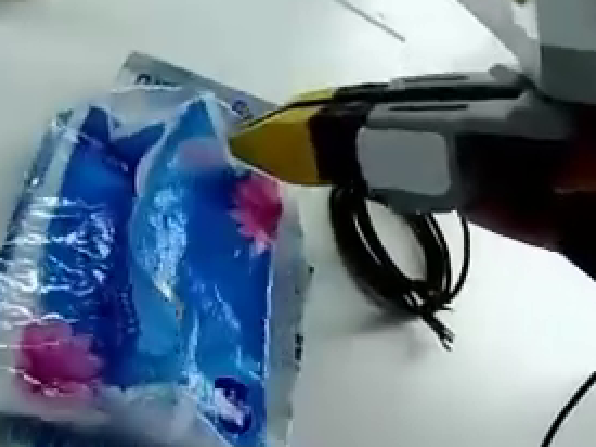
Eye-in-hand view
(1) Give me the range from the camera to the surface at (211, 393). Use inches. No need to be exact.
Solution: 5 in
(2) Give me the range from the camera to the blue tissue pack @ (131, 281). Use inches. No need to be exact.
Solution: 6 in
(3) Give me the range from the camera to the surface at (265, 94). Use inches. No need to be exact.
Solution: 12 in
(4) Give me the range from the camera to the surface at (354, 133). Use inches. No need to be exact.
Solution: 6 in
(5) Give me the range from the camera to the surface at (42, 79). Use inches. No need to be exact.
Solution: 8 in
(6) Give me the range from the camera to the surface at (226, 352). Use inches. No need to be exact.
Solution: 6 in
